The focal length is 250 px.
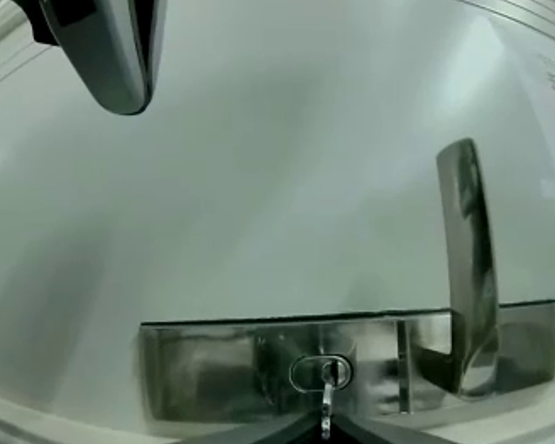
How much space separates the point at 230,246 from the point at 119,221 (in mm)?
102

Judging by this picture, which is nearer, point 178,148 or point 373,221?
point 373,221

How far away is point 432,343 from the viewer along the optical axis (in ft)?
0.416

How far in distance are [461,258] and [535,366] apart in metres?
0.133

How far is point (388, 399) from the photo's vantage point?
12.2cm

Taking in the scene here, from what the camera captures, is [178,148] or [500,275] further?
[178,148]

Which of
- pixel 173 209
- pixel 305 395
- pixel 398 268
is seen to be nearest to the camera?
pixel 305 395

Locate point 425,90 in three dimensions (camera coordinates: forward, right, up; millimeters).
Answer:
(214, 130, 131)

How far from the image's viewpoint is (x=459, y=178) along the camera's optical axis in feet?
0.364

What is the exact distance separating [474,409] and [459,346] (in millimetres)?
84

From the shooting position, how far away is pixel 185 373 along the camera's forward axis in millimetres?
150

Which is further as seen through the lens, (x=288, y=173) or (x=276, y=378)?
(x=288, y=173)

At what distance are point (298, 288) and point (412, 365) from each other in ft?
0.295

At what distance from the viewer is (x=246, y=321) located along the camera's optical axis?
164 millimetres

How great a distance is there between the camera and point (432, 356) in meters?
0.114

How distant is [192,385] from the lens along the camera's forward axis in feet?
0.481

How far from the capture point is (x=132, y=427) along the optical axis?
0.487 ft

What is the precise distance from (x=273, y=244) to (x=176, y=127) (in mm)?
139

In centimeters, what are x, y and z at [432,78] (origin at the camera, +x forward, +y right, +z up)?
(21.8, 14.1, 14.9)

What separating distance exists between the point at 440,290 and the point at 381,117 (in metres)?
0.149

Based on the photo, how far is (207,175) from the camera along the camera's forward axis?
20.7cm

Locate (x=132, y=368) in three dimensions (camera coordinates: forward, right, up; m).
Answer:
(0.165, -0.113, -0.100)

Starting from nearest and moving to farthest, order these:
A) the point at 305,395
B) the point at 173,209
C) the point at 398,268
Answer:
the point at 305,395 < the point at 398,268 < the point at 173,209
